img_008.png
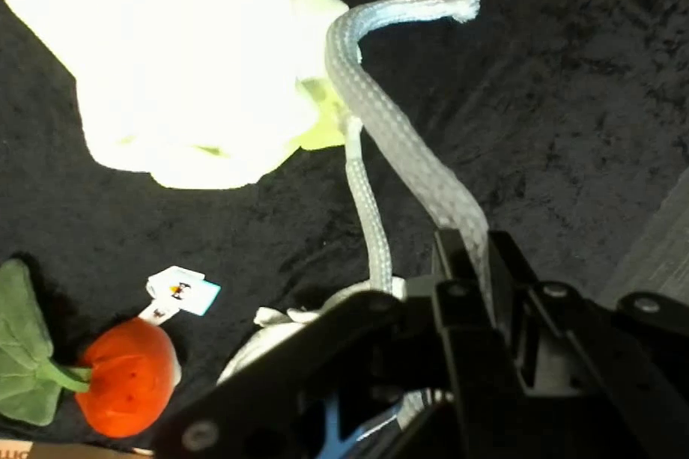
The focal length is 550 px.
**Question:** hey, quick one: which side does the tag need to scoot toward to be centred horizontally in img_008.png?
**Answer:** right

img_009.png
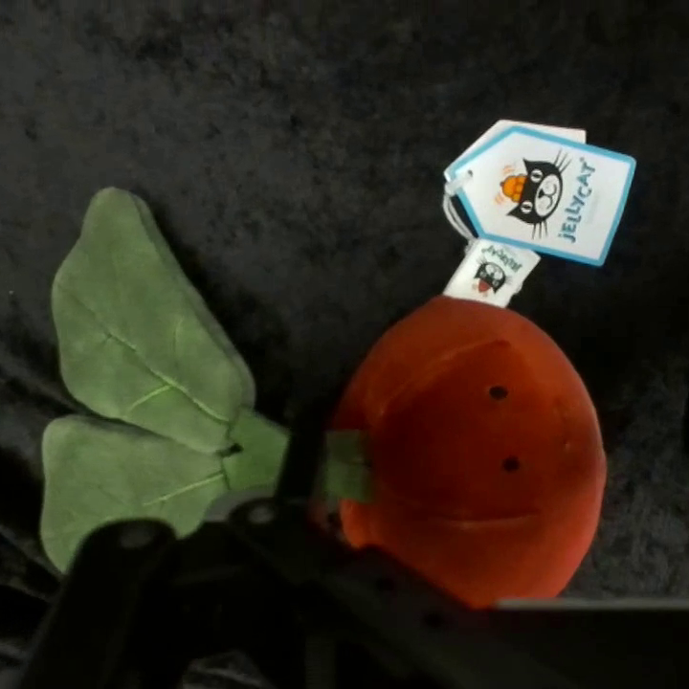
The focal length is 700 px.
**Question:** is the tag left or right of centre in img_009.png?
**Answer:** right

